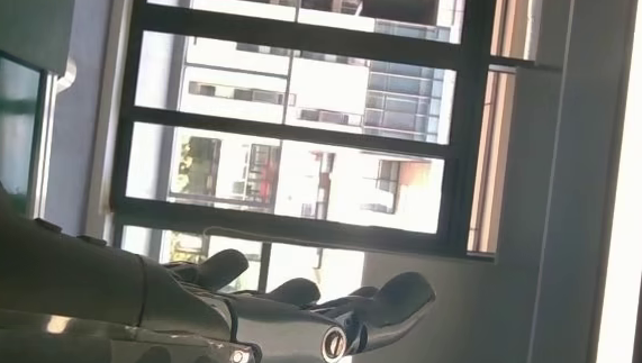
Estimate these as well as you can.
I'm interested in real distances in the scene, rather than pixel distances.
point (484, 332)–point (499, 329) distance:
0.07 meters
distance camera to point (484, 332):
2.30 meters
camera depth of point (499, 329):
2.30 meters
point (444, 243)–point (566, 138) distance:
0.72 meters
point (324, 265) distance from lens:
2.42 meters
range to point (444, 243):
2.35 meters
real distance point (324, 265) to point (575, 288):
1.14 meters
range to point (566, 138):
2.23 meters
